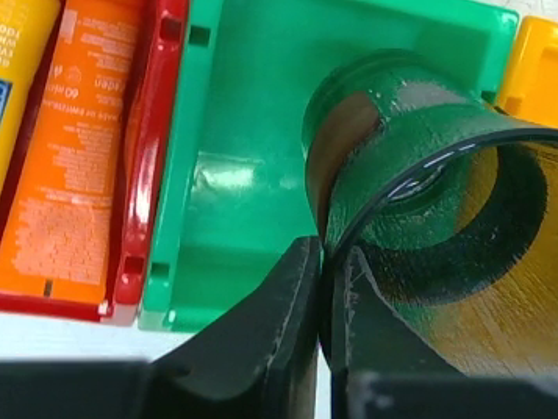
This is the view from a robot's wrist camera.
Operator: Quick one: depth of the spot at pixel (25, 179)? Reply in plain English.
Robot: From the lens, the spot at pixel (25, 179) is about 0.259 m away.
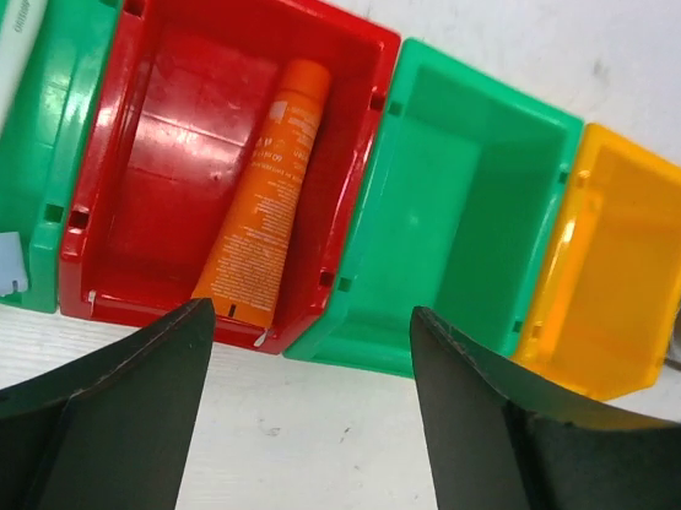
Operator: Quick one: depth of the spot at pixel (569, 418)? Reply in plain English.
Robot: From the lens, the spot at pixel (569, 418) is about 0.066 m away.
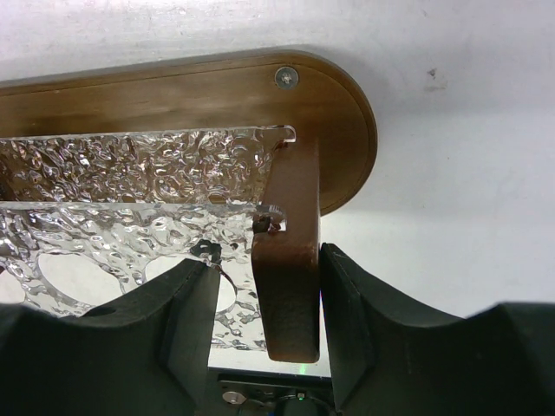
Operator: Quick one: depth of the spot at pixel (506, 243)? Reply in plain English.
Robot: From the lens, the spot at pixel (506, 243) is about 0.240 m away.
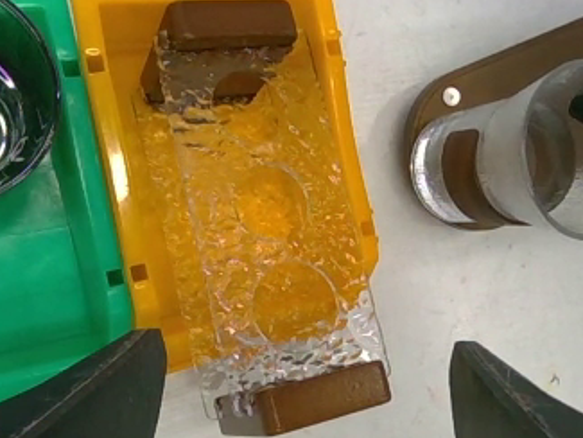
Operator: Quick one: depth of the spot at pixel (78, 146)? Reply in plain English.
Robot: From the lens, the spot at pixel (78, 146) is about 0.300 m away.
